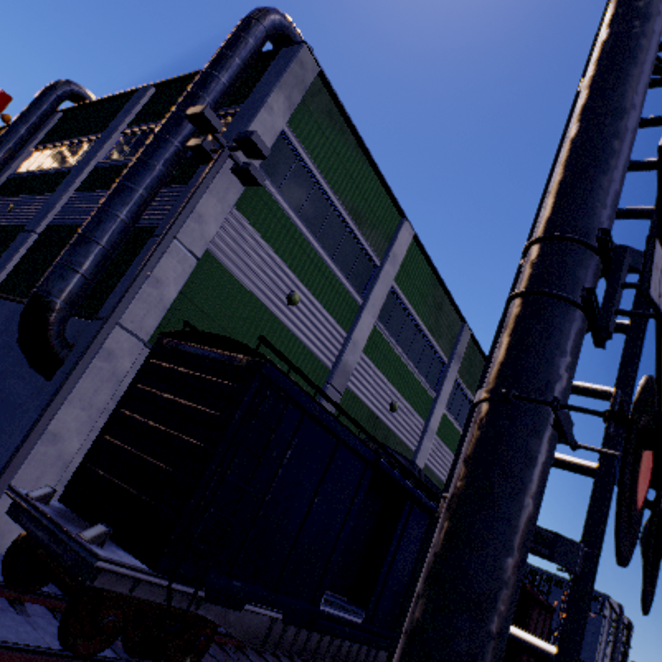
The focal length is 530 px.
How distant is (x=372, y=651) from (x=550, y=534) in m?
12.3

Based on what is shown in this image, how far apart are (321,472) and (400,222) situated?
1308 cm

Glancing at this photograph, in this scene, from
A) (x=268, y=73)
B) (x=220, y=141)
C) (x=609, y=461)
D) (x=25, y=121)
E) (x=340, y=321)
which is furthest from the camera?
(x=25, y=121)

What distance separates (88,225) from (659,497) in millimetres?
12534

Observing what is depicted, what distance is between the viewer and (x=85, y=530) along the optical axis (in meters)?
7.50

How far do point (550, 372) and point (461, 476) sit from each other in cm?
72

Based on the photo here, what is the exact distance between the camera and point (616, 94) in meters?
3.54

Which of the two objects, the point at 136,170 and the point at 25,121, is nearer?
the point at 136,170

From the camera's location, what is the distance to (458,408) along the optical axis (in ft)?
91.9

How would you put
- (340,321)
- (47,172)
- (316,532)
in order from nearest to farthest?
(316,532) < (340,321) < (47,172)

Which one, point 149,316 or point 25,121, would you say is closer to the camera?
point 149,316

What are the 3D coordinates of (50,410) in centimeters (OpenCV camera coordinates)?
(-540, 148, 1022)

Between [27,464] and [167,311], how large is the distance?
4444 millimetres

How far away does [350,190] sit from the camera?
18.2m

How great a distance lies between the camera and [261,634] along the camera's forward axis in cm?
991

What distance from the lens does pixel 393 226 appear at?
2071 cm

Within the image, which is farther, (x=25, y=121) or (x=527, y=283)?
(x=25, y=121)

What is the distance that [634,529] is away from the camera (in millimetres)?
2021

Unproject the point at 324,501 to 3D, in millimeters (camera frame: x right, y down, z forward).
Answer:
(-136, 3268, 10608)

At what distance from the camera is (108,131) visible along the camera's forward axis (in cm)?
1956

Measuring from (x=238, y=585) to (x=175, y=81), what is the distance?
17636 millimetres

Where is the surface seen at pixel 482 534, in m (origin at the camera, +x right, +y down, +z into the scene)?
(0.70, 0.93, 2.54)

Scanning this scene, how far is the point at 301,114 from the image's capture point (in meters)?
15.8
